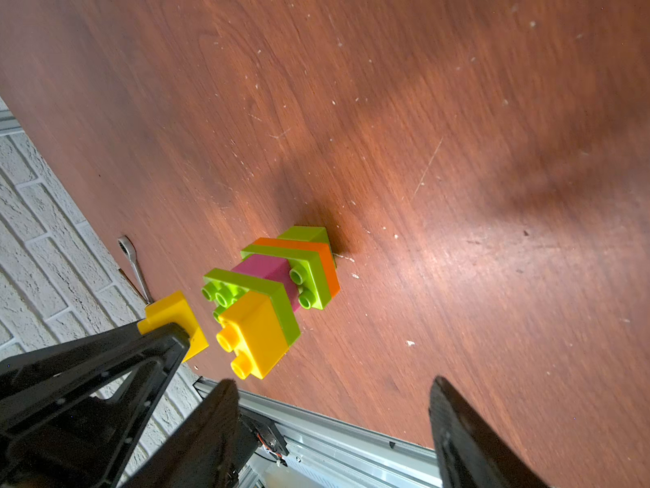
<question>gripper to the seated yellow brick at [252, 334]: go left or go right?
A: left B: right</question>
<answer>A</answer>
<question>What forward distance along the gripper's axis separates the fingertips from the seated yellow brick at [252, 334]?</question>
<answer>1.2 inches</answer>
